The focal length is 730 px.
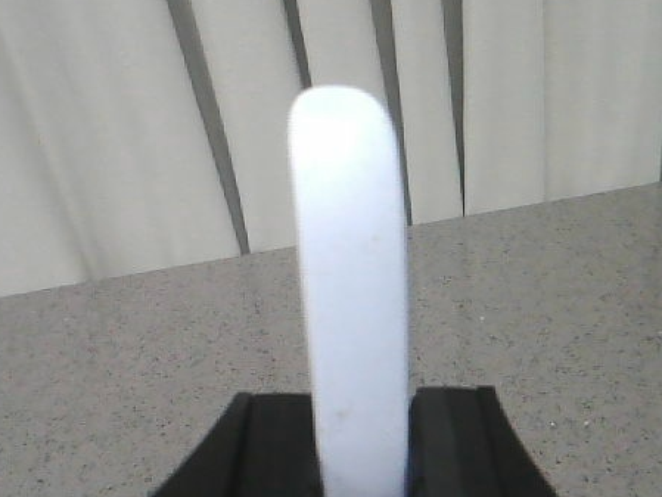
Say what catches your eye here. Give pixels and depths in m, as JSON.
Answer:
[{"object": "spoon", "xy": [347, 273], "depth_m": 0.087}]

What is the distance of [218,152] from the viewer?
28.77 inches

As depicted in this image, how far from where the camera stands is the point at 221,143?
2.387ft

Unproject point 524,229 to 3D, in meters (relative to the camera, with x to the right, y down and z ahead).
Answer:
(0.199, -0.020, 0.747)

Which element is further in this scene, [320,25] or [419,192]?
[419,192]

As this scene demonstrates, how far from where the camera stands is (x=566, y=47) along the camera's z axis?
0.73 meters

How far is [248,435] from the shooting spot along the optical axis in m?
0.10

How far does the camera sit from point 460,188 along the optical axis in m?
0.78

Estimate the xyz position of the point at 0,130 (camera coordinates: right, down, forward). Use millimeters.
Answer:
(-306, -109, 698)

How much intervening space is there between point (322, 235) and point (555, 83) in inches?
28.31

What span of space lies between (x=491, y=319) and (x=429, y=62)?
0.25 m

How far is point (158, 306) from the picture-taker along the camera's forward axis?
2.332 feet

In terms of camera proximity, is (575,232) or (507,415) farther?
(575,232)

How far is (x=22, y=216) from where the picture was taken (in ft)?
2.41

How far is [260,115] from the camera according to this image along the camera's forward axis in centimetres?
70.1

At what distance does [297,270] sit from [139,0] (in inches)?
11.32

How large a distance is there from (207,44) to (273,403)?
610 mm

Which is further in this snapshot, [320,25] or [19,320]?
[19,320]
